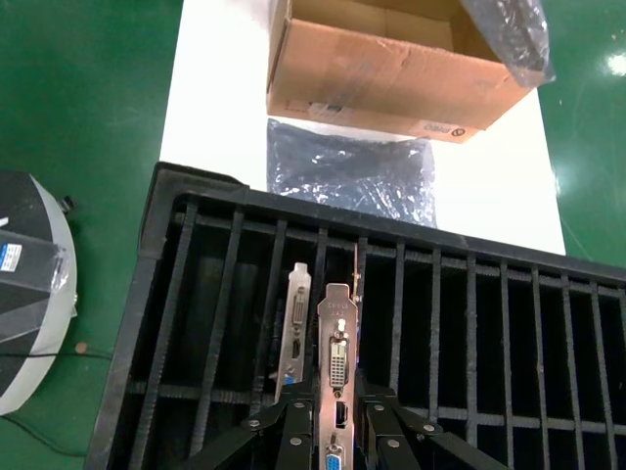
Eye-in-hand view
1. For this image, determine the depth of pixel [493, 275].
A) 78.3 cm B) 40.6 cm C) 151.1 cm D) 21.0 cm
B)
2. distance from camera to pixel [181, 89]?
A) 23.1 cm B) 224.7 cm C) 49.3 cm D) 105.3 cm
C)
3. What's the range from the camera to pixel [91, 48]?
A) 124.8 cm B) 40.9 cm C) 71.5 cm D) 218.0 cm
A)
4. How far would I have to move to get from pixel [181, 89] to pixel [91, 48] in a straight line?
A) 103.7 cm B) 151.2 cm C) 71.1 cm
A)
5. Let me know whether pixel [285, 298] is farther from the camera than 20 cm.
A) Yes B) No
A)
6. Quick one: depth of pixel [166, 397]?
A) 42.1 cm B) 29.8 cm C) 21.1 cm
B)
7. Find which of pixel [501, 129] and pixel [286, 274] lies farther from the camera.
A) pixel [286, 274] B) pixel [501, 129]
B)
